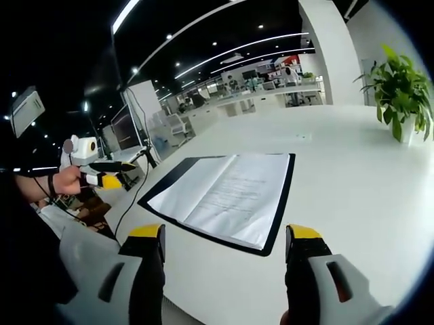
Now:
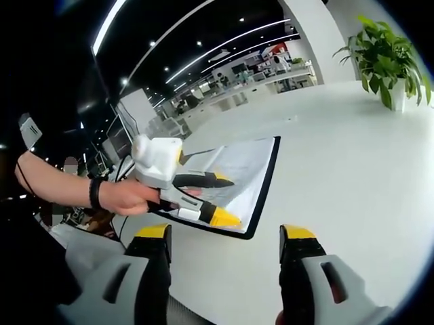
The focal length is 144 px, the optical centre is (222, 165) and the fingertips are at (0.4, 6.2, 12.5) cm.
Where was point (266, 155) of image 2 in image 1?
[282, 172]
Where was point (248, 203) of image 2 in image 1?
[264, 220]
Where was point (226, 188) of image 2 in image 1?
[241, 200]
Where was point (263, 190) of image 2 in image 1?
[279, 208]
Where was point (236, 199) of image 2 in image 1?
[251, 214]
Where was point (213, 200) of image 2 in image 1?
[226, 211]
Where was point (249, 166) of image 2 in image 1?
[265, 181]
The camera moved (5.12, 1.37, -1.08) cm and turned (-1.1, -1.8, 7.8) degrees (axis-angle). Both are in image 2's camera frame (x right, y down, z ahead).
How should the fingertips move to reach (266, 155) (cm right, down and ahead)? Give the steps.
Same point in image 1: (282, 172)
Lens distortion: too large to triangulate
Depth by eye: about 35.5 cm
Right of the camera: about 11.4 cm
Down from the camera: about -2.6 cm
From the fingertips = (right, down, depth) - fingertips = (11.4, -2.6, 35.5) - (0.4, 6.2, 12.5) = (11.0, -8.8, 23.0) cm
Between the fingers? no
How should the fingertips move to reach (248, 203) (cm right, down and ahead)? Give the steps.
Same point in image 1: (264, 220)
Lens distortion: too large to triangulate
Depth by eye: about 24.9 cm
Right of the camera: about 4.7 cm
Down from the camera: about 6.8 cm
From the fingertips = (right, down, depth) - fingertips = (4.7, 6.8, 24.9) - (0.4, 6.2, 12.5) = (4.3, 0.6, 12.4) cm
Between the fingers? no
